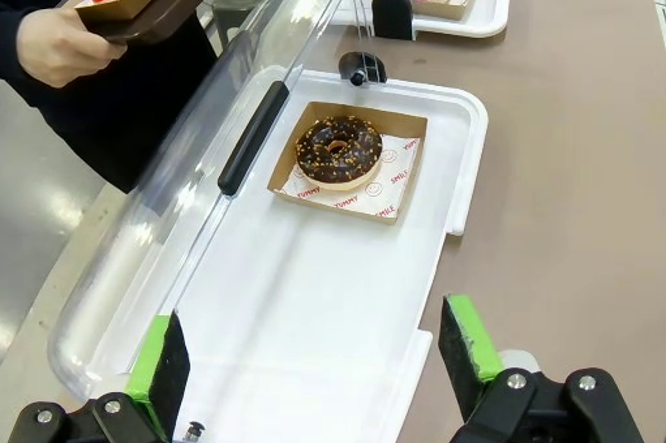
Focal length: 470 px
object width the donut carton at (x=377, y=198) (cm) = 14.9
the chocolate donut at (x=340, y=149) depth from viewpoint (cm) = 49.7
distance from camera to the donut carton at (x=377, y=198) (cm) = 48.1
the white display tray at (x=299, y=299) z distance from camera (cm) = 44.0
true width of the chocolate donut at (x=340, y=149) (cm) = 9.0
